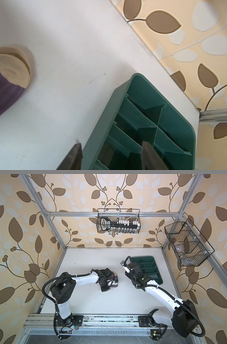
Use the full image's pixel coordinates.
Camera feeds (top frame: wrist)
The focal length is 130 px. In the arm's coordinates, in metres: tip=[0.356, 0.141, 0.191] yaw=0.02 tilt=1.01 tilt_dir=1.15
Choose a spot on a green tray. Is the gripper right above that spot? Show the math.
Green tray: pixel (189, 134)
Spot straight below the gripper: (55, 142)
Offset right in the picture ~ 0.310 m
Offset up in the picture ~ 0.011 m
Picture right, in the arm's axes = (cos(yaw), sin(yaw)) = (cos(0.02), sin(0.02)) = (1.000, 0.020)
Picture up, in the arm's axes = (-sin(yaw), cos(yaw)) = (-0.020, 1.000)
Move = offset right * picture right + offset up * picture up = 0.310 * (1.000, 0.020) + 0.011 * (-0.020, 1.000) = (0.310, 0.017) m
Target = tip + move = (0.356, 0.141) + (0.310, 0.017) = (0.666, 0.158) m
Distance to move = sqrt(0.310**2 + 0.017**2) = 0.310 m
Lined up (within 0.02 m)? 0.310 >= 0.02, so no
